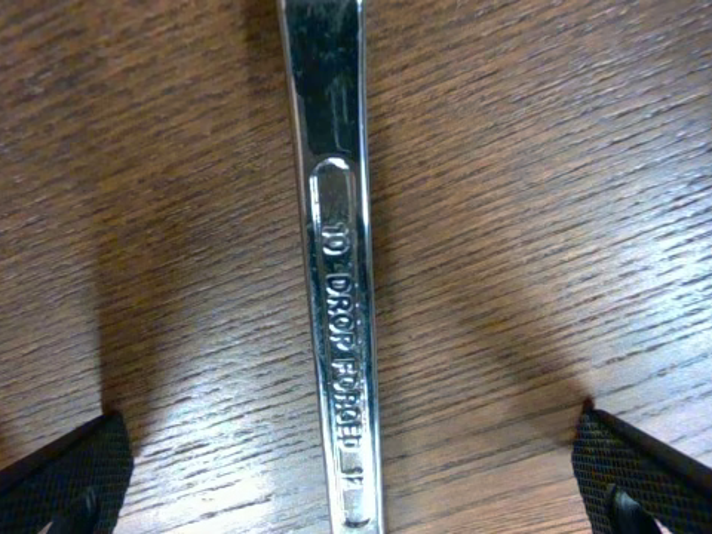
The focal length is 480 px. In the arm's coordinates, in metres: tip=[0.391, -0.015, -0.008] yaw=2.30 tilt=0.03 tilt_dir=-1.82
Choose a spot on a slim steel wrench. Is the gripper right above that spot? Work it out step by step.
Slim steel wrench: at (330, 187)
Spot straight below the gripper: (350, 438)
Gap right in the image ≈ -0.003 m
Gap up in the image ≈ 0.052 m
Image right, in the arm's axes = (cos(yaw), sin(yaw)) = (cos(2.30), sin(2.30)) = (-0.666, 0.746)
Image up, in the arm's axes = (-sin(yaw), cos(yaw)) = (-0.746, -0.666)
Move = gap right × image right + gap up × image up = -0.003 × (-0.666, 0.746) + 0.052 × (-0.746, -0.666) = (-0.037, -0.037) m
New position = tip + move = (0.391, -0.015) + (-0.037, -0.037) = (0.354, -0.052) m
Length of the move = √((-0.037)² + (-0.037)²) = 0.052 m
Lined up (within 0.02 m)? 0.052 ≥ 0.02, so no
